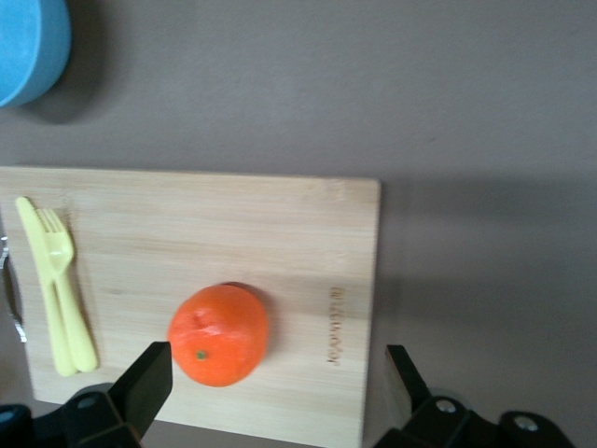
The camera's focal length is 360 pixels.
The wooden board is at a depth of 0.302m.
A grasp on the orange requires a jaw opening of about 0.074m.
